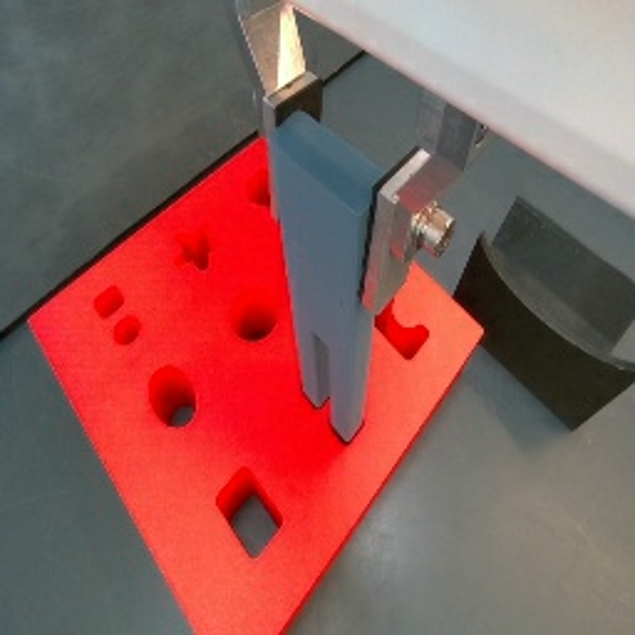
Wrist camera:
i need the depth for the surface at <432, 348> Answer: Roughly 26.5 centimetres
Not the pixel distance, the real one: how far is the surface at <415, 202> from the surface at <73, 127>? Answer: Roughly 33.5 centimetres
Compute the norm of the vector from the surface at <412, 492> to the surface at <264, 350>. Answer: Roughly 12.9 centimetres
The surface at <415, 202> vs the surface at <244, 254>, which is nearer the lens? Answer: The surface at <415, 202>
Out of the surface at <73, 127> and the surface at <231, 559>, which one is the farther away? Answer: The surface at <73, 127>
